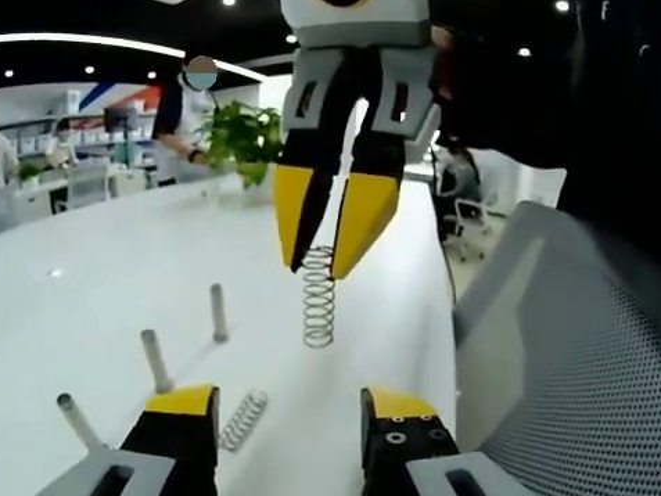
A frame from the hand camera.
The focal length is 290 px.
Seen from the camera, of the spot at pixel <416, 424> and the spot at pixel <232, 22> the further one is the spot at pixel <232, 22>.
The distance separating the spot at pixel <101, 359> and the spot at pixel <232, 22> is roughly 4.397 m.
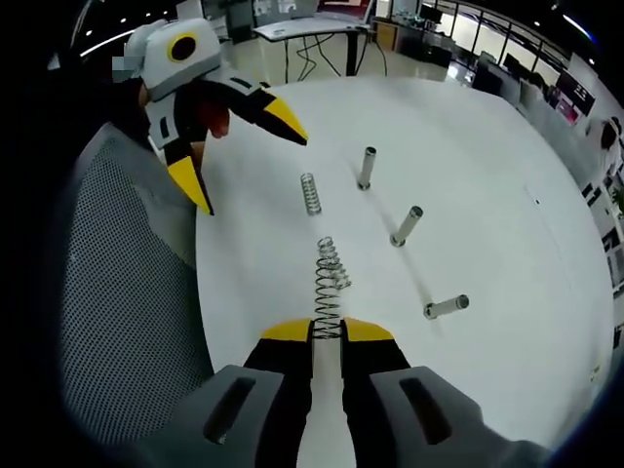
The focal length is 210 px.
Seen from the camera, of the spot at pixel <289, 176> and the spot at pixel <458, 379> the further one is the spot at pixel <289, 176>.
The distance separating the spot at pixel <400, 89> and the spot at pixel <321, 265> is roughly 0.489 m.
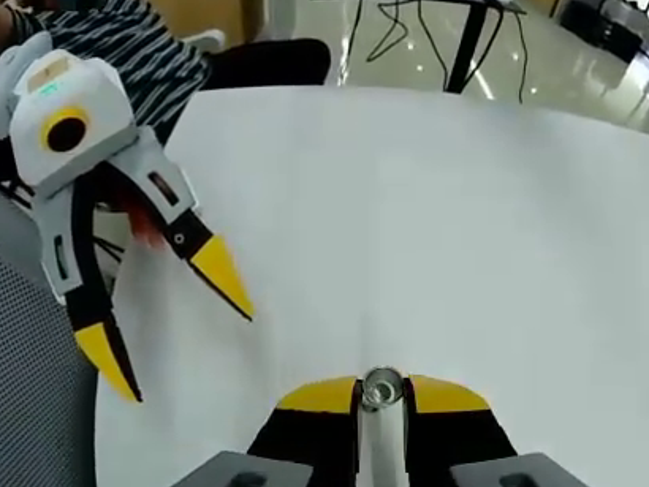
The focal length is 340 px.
Seen from the camera, of the spot at pixel <515, 144> and the spring seen at <382, 392> the further one is the spot at pixel <515, 144>.
The distance separating the spot at pixel <537, 394> and the spring seen at <382, 392> is roughly 0.168 m.
